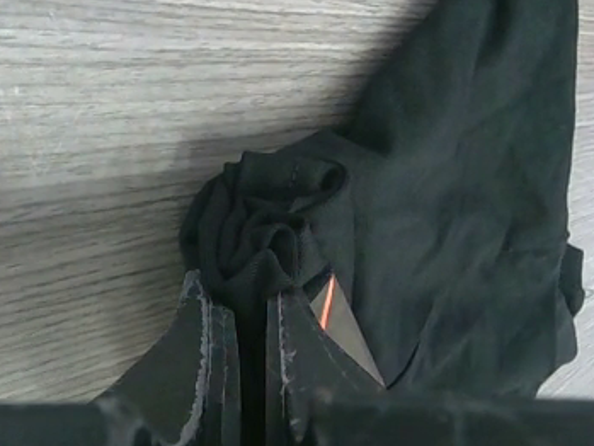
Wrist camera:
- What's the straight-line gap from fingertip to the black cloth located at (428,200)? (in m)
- 0.113 meters
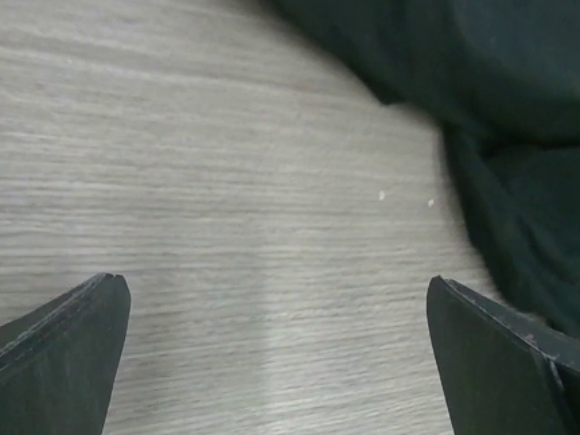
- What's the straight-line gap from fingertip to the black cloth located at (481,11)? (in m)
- 0.198 meters
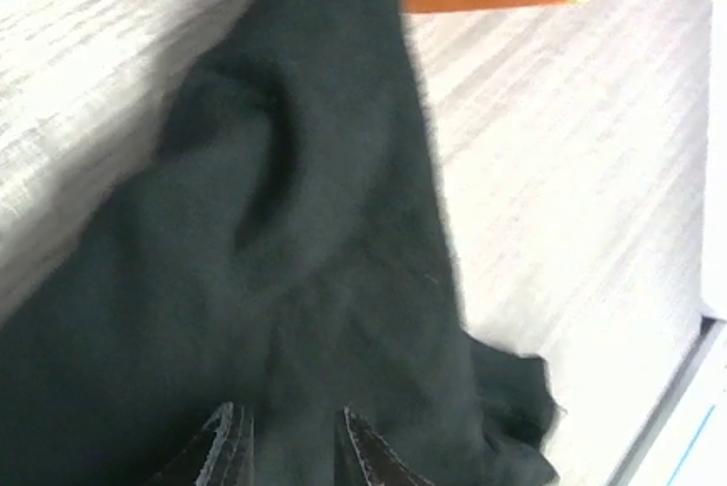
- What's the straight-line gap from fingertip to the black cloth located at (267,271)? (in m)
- 0.033 meters
